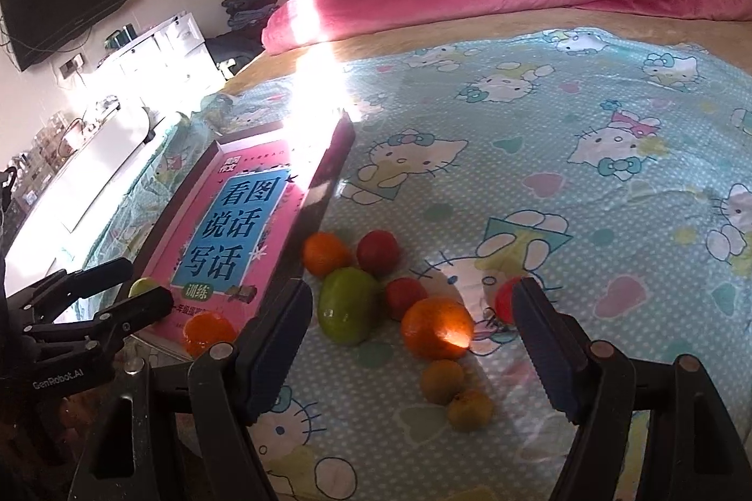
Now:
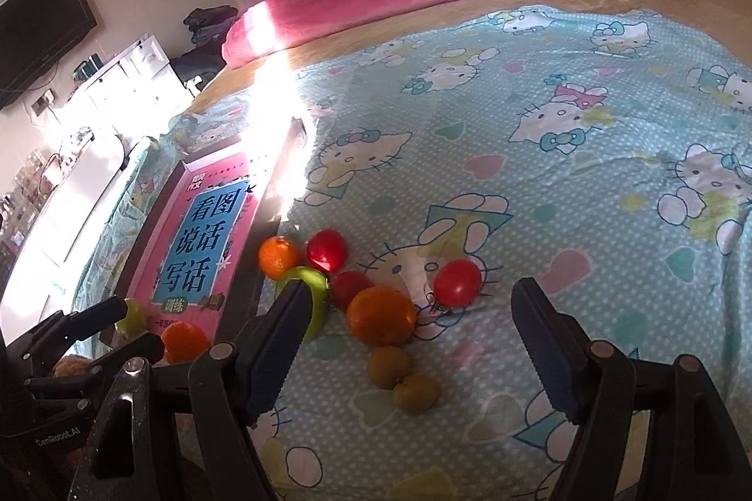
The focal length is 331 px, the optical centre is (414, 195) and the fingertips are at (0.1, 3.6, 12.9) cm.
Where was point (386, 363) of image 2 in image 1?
[442, 376]
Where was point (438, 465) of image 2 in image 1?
[485, 484]
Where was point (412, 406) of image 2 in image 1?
[465, 423]
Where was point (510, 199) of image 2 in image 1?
[570, 220]
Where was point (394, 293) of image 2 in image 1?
[455, 305]
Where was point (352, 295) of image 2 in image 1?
[404, 302]
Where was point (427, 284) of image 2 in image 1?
[484, 298]
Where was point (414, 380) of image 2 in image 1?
[469, 396]
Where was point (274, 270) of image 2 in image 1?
[319, 267]
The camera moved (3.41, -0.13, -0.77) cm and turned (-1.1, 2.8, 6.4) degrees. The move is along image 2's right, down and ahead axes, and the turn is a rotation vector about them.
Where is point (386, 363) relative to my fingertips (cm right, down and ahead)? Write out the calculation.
Match in image 1: (442, 376)
Lens distortion: too large to triangulate
Depth by eye: about 16.9 cm
Right of the camera: about -1.5 cm
Down from the camera: about 9.4 cm
From the fingertips = (right, down, depth) - fingertips = (-1.5, 9.4, 16.9) - (0.1, 3.6, 12.9) = (-1.6, 5.8, 4.0) cm
Between the fingers? no
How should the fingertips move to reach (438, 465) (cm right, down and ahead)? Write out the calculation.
Match in image 1: (485, 484)
Lens distortion: too large to triangulate
Depth by eye: about 12.9 cm
Right of the camera: about 1.3 cm
Down from the camera: about 14.0 cm
From the fingertips = (right, down, depth) - fingertips = (1.3, 14.0, 12.9) - (0.1, 3.6, 12.9) = (1.2, 10.4, 0.0) cm
Between the fingers? no
